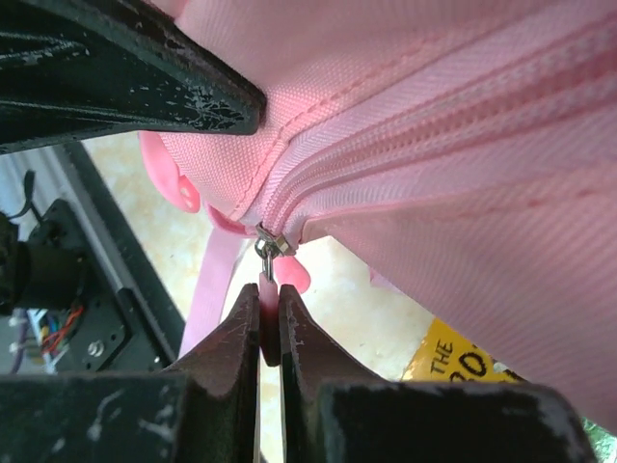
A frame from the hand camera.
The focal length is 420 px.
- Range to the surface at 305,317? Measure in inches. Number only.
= 4.3
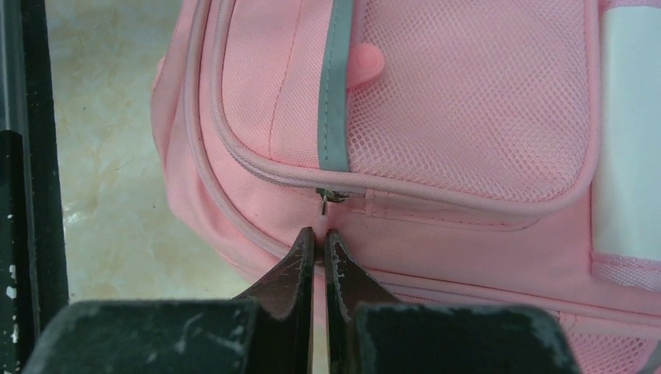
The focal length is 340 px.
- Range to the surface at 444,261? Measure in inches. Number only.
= 5.3
